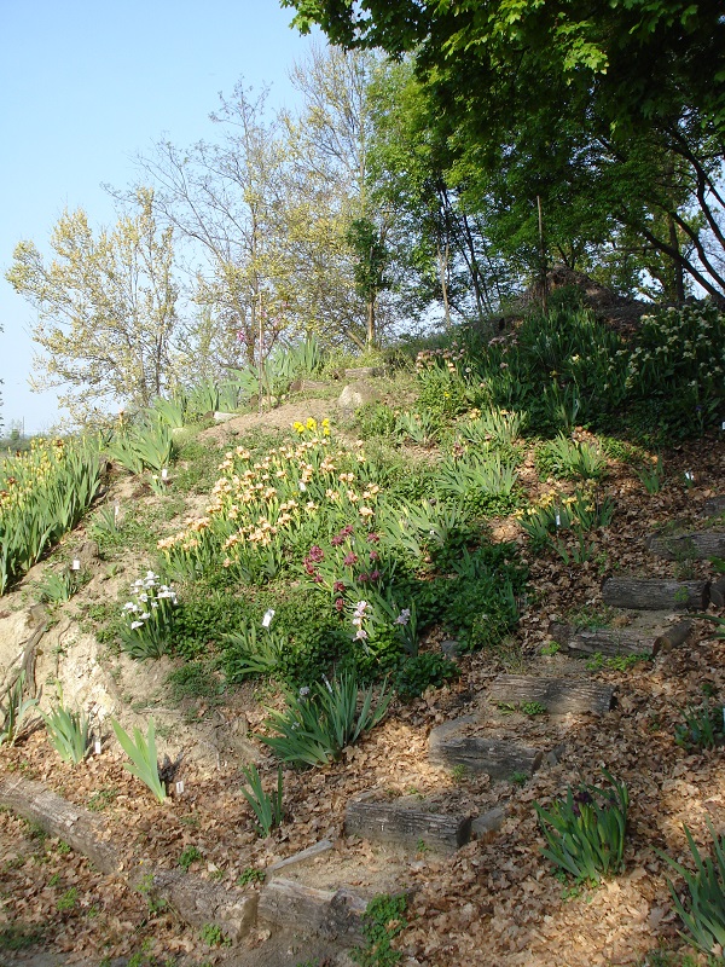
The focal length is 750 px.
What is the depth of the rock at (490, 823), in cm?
365.6
